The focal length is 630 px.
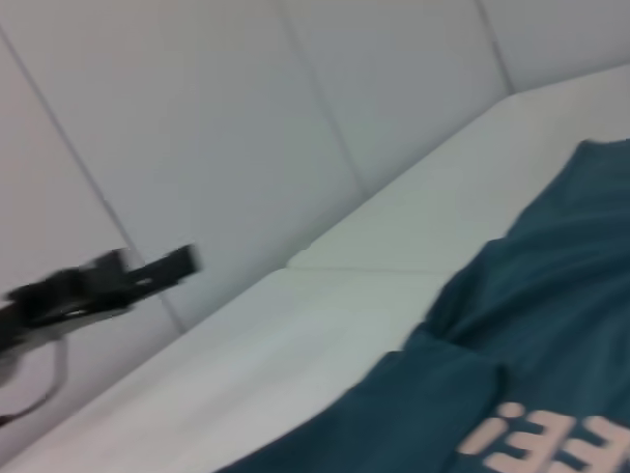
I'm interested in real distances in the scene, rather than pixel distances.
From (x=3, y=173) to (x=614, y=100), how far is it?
0.829m

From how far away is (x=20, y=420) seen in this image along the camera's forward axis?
0.819 metres

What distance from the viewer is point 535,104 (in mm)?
1086

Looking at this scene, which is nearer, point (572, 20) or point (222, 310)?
point (222, 310)

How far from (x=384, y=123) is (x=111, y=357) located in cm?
58.5

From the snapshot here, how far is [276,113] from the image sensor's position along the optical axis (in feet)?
3.231

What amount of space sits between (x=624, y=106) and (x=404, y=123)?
0.367 m

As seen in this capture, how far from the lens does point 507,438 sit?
402 millimetres

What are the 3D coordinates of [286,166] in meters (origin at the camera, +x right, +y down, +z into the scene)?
(-0.046, -0.112, 1.003)

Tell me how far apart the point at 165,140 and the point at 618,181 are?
0.586 meters

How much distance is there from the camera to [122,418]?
733mm

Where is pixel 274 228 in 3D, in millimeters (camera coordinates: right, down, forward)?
(-65, -12, 1000)

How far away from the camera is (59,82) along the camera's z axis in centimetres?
81.9

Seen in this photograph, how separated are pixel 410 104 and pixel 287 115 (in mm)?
251

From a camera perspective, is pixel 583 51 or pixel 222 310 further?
pixel 583 51

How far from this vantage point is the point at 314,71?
39.89 inches

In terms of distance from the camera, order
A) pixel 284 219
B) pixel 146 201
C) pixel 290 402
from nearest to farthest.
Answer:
pixel 290 402
pixel 146 201
pixel 284 219

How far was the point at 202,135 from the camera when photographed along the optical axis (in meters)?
0.926

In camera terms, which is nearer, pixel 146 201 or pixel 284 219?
pixel 146 201

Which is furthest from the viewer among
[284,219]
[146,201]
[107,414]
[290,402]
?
[284,219]

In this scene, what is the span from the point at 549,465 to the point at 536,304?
0.580 feet

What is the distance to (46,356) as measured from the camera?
838 millimetres

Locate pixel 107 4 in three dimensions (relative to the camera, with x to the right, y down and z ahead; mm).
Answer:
(-275, -307, 841)
